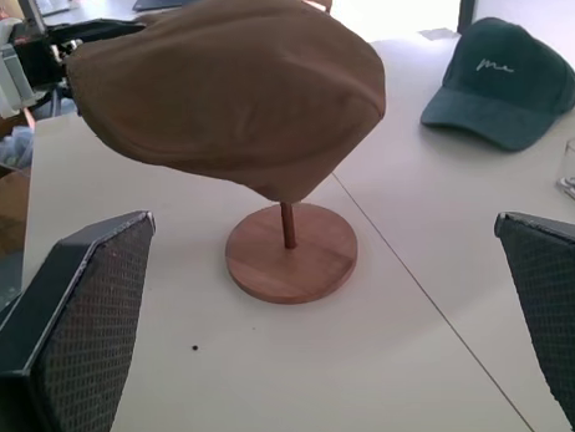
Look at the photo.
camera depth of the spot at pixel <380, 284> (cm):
49.0
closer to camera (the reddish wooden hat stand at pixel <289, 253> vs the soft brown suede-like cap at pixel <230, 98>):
soft brown suede-like cap
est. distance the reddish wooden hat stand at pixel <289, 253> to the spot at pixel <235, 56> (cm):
23.4
